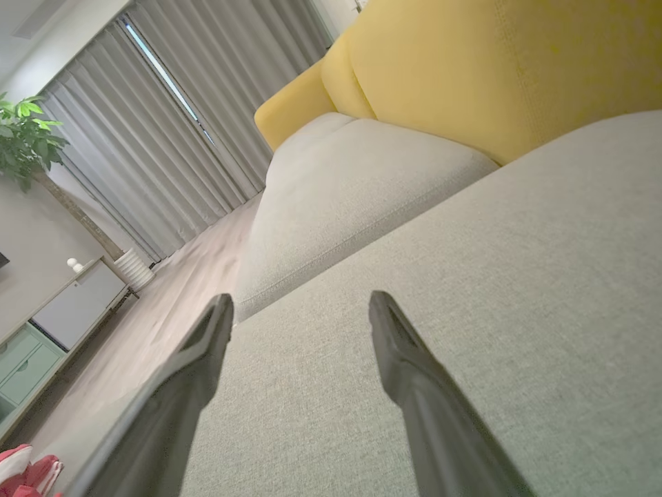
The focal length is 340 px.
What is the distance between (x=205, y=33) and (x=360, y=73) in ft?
8.141

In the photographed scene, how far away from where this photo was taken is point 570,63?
0.489 meters

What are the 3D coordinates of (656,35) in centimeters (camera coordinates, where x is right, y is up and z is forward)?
(42.5, 27.8, 47.8)

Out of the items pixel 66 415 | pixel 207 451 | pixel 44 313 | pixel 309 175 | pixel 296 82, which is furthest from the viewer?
pixel 296 82

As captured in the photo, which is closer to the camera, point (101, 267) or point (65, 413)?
point (65, 413)

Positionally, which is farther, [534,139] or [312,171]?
[312,171]

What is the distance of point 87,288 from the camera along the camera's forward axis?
2.389 metres

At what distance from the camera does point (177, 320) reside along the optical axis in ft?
5.993

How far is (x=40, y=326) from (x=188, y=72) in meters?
2.551

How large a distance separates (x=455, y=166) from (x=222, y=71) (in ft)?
10.731

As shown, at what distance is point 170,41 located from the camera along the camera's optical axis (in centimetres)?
309.9

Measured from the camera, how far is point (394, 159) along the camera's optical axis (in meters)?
0.741

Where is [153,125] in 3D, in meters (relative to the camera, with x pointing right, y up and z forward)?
(-1.775, 1.235, 3.327)

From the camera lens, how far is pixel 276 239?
2.409 feet

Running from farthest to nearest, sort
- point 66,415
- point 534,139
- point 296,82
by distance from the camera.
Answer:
point 296,82
point 66,415
point 534,139

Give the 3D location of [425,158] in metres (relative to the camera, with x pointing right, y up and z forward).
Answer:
(0.177, 0.168, 0.678)

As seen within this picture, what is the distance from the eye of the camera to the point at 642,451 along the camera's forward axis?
0.487 feet

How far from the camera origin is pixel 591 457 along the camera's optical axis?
0.155m

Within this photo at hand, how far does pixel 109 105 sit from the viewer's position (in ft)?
10.552

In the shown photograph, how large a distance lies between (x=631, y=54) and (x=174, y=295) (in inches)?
94.65

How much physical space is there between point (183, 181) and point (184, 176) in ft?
0.197

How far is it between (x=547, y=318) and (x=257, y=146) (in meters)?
3.569

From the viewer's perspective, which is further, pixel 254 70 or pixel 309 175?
pixel 254 70
